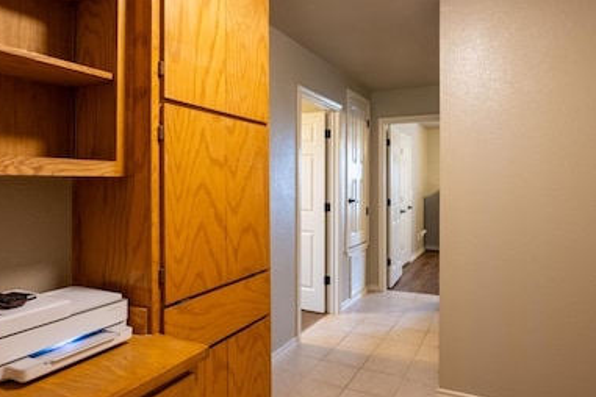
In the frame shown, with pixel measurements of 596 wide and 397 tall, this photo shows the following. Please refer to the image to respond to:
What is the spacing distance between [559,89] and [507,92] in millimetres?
244

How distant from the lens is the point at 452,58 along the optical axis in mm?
2245

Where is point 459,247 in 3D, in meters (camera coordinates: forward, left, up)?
(2.28, -0.93, -0.28)

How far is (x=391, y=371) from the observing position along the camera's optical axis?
109 inches

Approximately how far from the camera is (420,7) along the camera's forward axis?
7.95ft

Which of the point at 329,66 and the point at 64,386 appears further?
the point at 329,66

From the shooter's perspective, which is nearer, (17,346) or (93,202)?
(17,346)

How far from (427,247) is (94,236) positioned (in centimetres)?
671

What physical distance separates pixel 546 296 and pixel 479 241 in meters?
0.43

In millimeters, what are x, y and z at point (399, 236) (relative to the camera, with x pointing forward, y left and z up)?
(5459, -1403, -511)

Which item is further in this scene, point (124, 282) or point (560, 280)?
point (560, 280)

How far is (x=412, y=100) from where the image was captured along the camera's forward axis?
176 inches

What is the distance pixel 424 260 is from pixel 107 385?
6.00 m

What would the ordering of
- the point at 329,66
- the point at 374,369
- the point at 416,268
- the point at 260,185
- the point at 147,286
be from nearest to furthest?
1. the point at 147,286
2. the point at 260,185
3. the point at 374,369
4. the point at 329,66
5. the point at 416,268

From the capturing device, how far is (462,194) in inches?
88.5

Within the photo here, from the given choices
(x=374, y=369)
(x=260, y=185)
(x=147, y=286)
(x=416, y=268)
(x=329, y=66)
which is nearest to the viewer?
(x=147, y=286)

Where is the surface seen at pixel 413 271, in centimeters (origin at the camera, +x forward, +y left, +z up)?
(579, -169, -104)

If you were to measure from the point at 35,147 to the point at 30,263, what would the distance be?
0.41 metres

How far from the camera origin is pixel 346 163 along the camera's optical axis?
409 centimetres

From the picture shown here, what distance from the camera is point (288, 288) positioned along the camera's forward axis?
3.14 meters

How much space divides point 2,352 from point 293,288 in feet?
7.38

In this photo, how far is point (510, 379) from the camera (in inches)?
86.6

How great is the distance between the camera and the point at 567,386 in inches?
82.0
